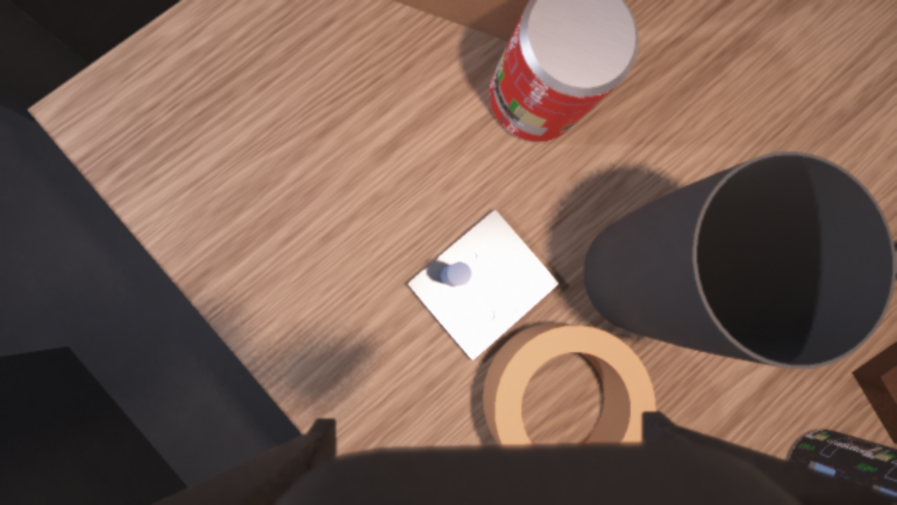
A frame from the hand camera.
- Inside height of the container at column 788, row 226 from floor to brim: 17 cm
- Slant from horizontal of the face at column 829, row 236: 89°
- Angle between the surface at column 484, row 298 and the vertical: 90°
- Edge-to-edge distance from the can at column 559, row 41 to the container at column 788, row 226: 7 cm
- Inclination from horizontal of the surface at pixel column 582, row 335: 0°
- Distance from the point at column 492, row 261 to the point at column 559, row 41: 16 cm
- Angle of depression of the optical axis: 82°
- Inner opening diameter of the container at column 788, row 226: 10 cm
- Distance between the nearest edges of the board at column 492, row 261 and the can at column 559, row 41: 6 cm
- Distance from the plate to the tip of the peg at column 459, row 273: 4 cm
